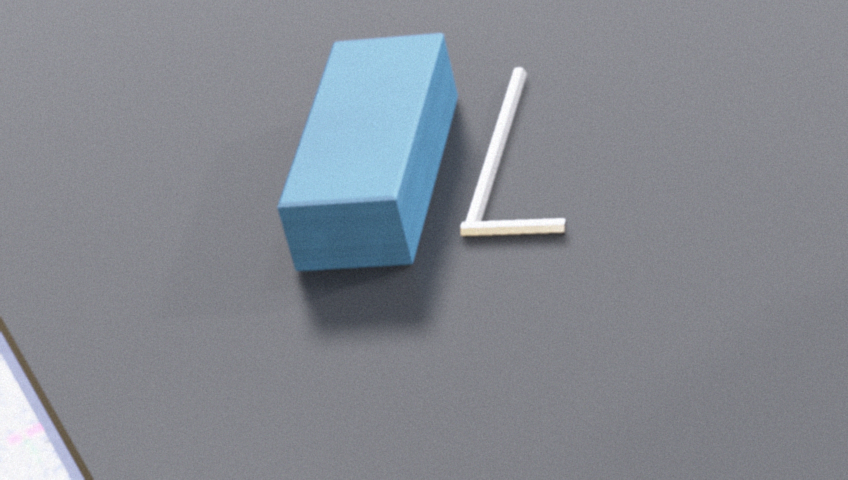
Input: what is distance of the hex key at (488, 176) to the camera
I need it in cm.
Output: 76.1 cm
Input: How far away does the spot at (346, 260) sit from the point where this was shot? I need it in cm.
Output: 74.2 cm
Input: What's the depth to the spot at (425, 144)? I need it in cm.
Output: 76.1 cm
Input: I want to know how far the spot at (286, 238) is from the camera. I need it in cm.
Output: 74.1 cm
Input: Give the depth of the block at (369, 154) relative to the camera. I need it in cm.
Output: 74.5 cm
